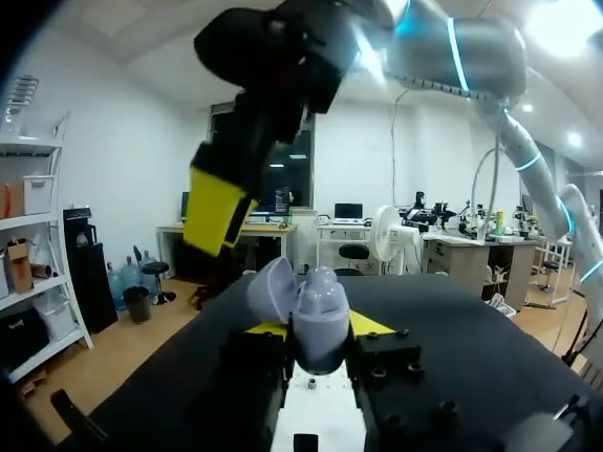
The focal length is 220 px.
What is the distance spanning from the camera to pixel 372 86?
2.27 meters

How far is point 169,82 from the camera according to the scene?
6.272 ft

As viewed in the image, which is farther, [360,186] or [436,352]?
[360,186]

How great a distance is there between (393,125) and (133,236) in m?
3.48

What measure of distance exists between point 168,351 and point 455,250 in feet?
5.11

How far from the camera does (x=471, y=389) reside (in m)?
0.16

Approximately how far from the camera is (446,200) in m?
2.40

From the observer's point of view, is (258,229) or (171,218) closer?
(258,229)

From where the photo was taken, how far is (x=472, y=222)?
185.6cm

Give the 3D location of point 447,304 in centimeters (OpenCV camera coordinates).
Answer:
(34.1, 18.7, 41.4)

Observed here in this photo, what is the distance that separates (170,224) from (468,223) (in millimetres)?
3569

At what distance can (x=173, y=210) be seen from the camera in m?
2.64

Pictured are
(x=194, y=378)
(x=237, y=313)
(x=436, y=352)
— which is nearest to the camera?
(x=194, y=378)

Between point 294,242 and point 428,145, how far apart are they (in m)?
2.19

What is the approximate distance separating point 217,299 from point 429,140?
2.98 m

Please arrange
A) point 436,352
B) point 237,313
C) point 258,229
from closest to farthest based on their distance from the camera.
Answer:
point 436,352 < point 237,313 < point 258,229

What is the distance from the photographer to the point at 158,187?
2.34 m

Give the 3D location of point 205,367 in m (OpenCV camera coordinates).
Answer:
(-0.146, 0.204, 0.252)

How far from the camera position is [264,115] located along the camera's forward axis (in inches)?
4.10

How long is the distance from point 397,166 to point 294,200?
1.47m

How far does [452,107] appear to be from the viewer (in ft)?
7.32

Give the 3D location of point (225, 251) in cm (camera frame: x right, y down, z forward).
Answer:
(-65.8, 21.5, 183.3)

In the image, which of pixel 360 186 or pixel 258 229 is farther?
pixel 360 186
